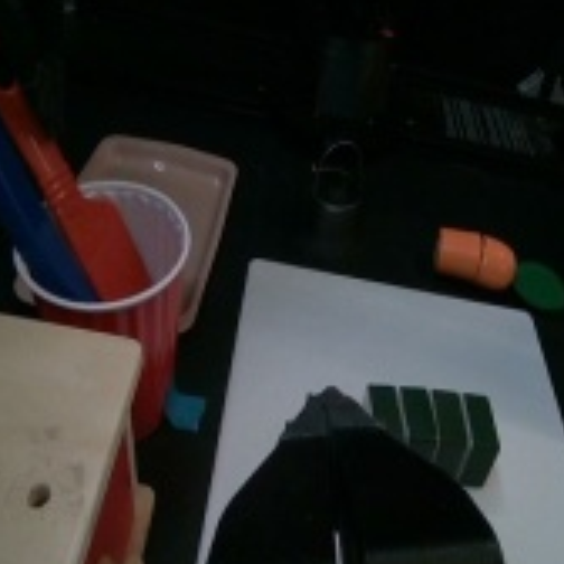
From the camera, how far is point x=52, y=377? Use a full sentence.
Point x=52, y=377 has a depth from the camera of 0.312m.
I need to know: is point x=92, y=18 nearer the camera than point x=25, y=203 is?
nope
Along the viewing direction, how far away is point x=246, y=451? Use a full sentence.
From where the picture was taken, point x=246, y=451 is about 0.457m away.
